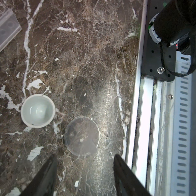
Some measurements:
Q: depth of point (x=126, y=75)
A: About 0.229 m
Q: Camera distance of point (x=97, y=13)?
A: About 0.231 m
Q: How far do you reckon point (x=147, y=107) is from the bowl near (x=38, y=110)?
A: About 0.203 m
